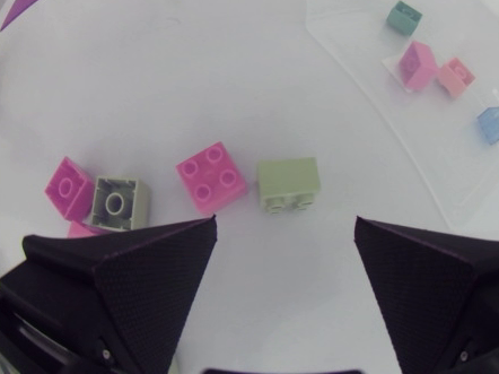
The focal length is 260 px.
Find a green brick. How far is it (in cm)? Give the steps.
Location: (288, 176)
Edge pixels: (258, 188), (319, 183)
Size in the image = sqrt((319 - 258)^2 + (188 - 183)^2) = 61 px
Actual size: about 3.1 cm
Depth = focal length * actual size / size in the image = 260 * 3.1 / 61 = 13.2 cm
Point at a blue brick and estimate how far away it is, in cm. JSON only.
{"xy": [496, 125], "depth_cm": 19.0}
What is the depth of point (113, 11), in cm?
21.3
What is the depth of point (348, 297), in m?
0.14
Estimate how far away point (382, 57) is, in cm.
21.8
